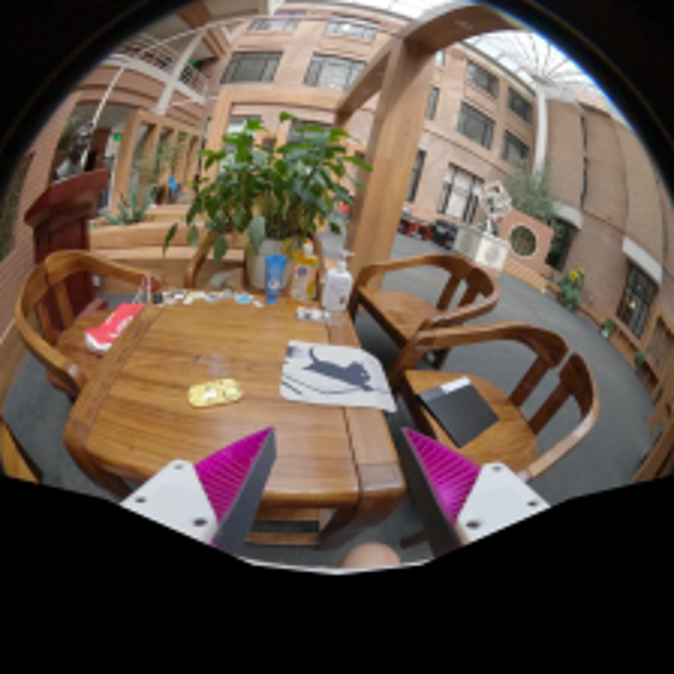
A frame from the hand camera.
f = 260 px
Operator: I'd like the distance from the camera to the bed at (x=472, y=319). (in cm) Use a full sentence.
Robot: I don't see the bed anywhere in the frame.
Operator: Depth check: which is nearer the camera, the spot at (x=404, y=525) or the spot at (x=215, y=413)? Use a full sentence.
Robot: When the spot at (x=404, y=525) and the spot at (x=215, y=413) are compared by distance to the camera, the closer is the spot at (x=215, y=413).
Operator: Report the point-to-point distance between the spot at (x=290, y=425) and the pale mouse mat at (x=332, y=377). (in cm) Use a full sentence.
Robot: The Euclidean distance from the spot at (x=290, y=425) to the pale mouse mat at (x=332, y=377) measures 16.9 cm.
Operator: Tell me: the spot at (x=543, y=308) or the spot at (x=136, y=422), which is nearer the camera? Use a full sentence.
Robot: In this photo, of the spot at (x=543, y=308) and the spot at (x=136, y=422), the one closer to the camera is the spot at (x=136, y=422).
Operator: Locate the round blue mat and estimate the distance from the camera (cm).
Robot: I can't answer that: there isn't a round blue mat in the photo.
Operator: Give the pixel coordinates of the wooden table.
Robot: (x=182, y=422)
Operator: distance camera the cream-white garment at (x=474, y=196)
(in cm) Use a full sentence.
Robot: I can't find the cream-white garment in this picture.
